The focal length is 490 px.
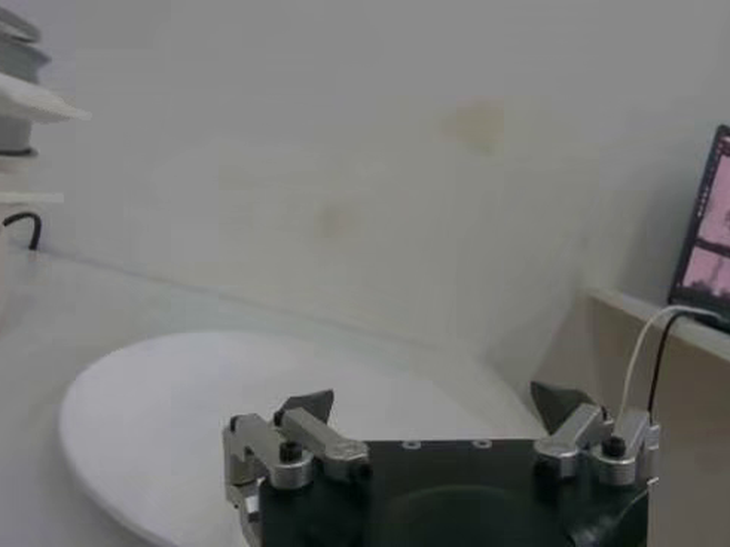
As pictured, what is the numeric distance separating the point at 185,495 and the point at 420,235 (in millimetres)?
496

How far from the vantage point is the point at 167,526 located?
9.41 inches

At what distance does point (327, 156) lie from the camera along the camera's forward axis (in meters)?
0.68

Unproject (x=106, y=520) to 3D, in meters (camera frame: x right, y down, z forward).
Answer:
(-0.132, 0.127, 0.261)

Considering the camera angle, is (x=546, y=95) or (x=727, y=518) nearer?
(x=546, y=95)

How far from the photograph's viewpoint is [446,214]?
703mm

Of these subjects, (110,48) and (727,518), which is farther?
(727,518)

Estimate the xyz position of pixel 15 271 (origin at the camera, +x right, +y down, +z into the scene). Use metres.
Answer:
(-0.386, -0.002, 0.580)

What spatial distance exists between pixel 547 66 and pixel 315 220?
1.293 feet

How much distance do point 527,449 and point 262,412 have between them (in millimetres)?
276

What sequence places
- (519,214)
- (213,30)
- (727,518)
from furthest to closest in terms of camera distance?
(727,518)
(519,214)
(213,30)

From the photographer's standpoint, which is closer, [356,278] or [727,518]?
[356,278]

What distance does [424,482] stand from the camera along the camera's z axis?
14.4 cm

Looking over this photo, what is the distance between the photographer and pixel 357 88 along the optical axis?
2.170 ft

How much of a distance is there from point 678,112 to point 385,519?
0.81 meters

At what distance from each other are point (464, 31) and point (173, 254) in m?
0.49

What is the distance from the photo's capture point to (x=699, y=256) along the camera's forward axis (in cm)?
65.3

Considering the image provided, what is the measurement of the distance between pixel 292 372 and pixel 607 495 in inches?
14.70

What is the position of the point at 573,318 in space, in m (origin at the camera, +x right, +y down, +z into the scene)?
(0.332, 0.072, 0.750)

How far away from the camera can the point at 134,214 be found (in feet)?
2.19

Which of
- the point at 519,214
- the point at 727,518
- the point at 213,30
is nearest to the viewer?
the point at 213,30

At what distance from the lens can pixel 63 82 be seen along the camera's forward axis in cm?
64.3

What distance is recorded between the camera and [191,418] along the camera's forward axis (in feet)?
1.18
